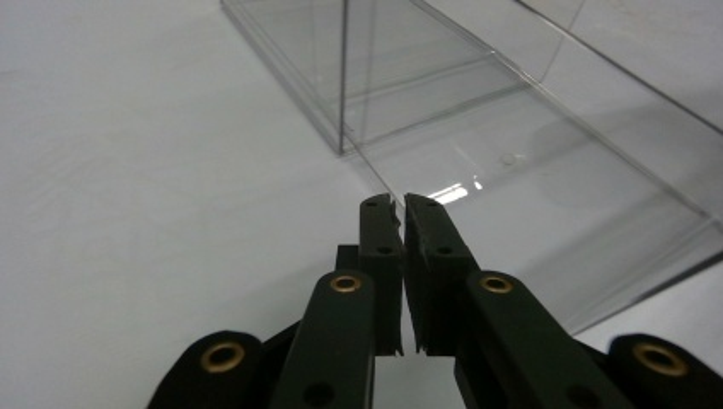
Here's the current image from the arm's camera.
Who is nearer to the camera, pixel (624,201) or pixel (91,26)?
[A] pixel (91,26)
[B] pixel (624,201)

[B]

Camera distance of pixel (147,293)?
[A] 14.1 cm
[B] 22.4 cm

[A]

What depth does the camera see pixel (123,333) at?
[A] 20.6 cm
[B] 13.1 cm
[C] 8.4 cm

[B]

What's the z-distance of pixel (505,41) from the camera?
[A] 28.8 cm
[B] 18.9 cm

[A]

depth of pixel (433,258)
[A] 7.7 cm
[B] 4.4 cm

[A]

what depth is pixel (98,72) at
[A] 4.7 cm
[B] 10.2 cm
[C] 22.4 cm

[C]

